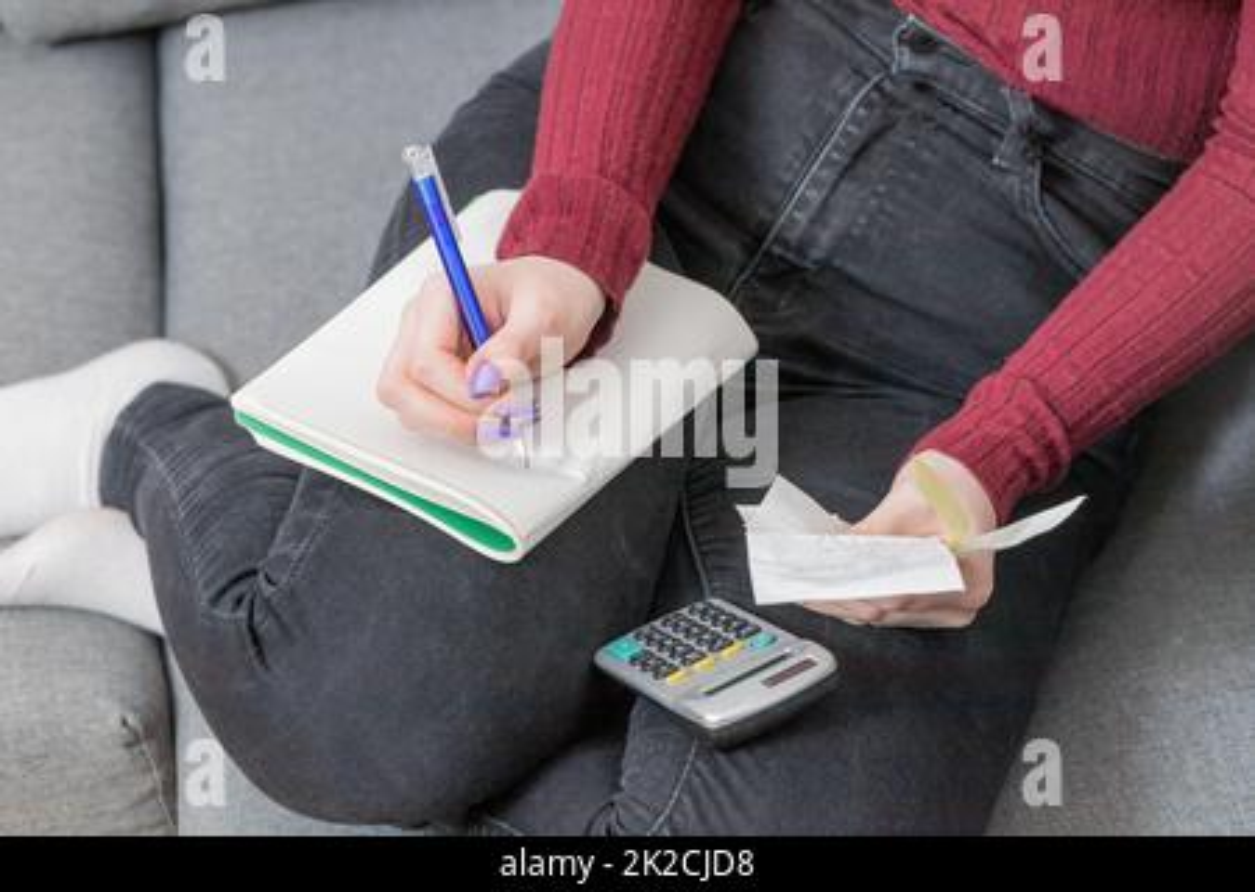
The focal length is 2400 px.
The longest side of the white notebook is approximately 22.9cm.
In reality, the white notebook is 15.6cm wide.
The white notebook appears at a camera distance of 106.1cm.
